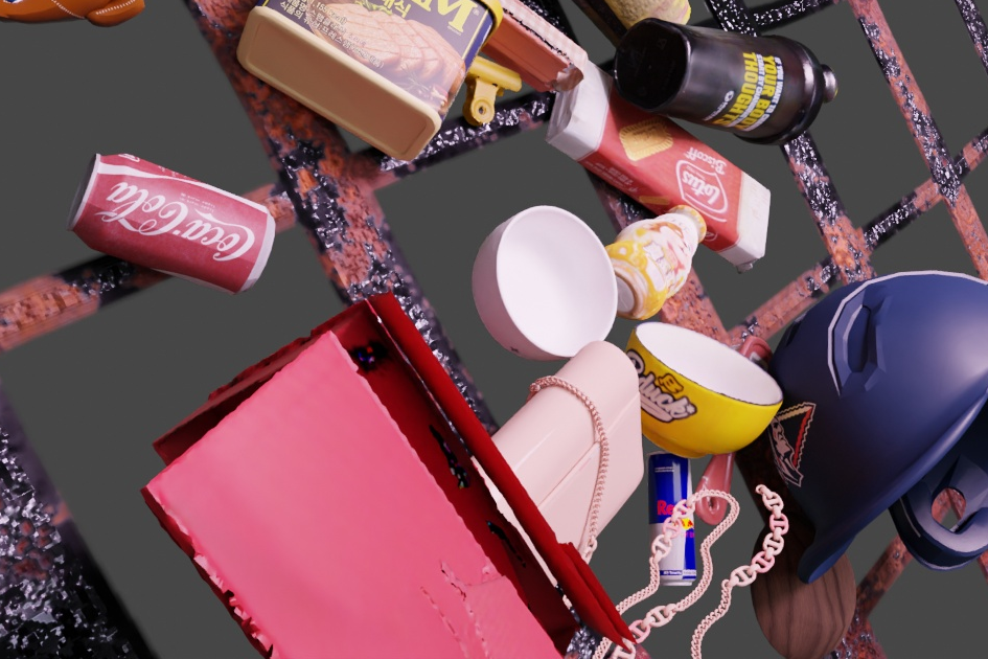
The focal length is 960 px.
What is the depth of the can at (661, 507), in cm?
69.9
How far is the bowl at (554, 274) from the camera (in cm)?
66.3
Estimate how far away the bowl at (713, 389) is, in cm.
70.1
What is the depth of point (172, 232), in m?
0.492
